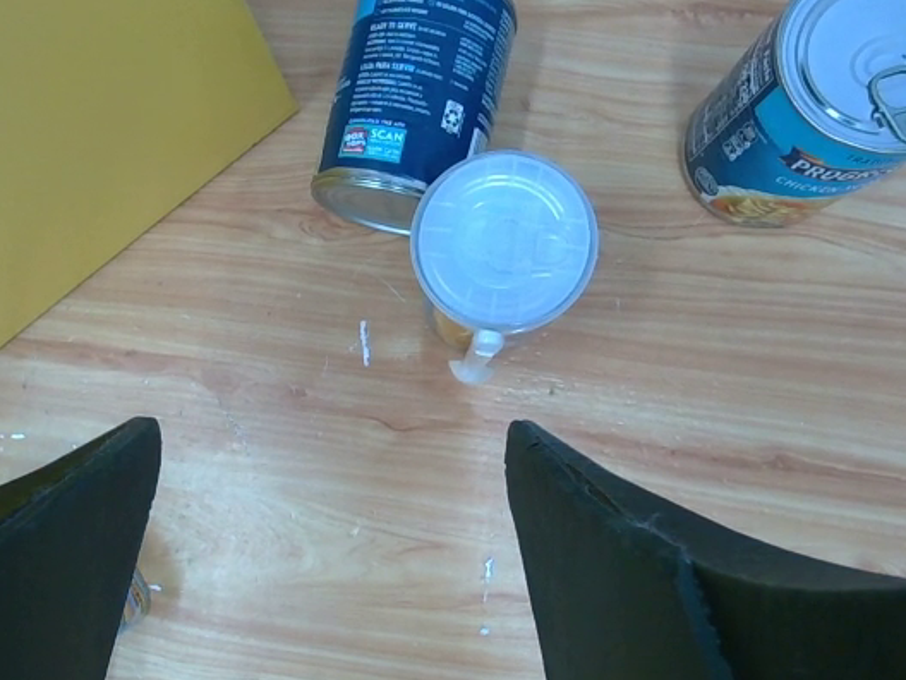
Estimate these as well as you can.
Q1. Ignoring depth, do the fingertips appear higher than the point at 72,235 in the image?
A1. No.

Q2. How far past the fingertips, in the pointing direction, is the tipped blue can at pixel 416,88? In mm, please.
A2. 209 mm.

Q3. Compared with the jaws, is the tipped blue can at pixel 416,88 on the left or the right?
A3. Right.

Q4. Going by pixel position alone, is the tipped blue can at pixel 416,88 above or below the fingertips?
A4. Above.

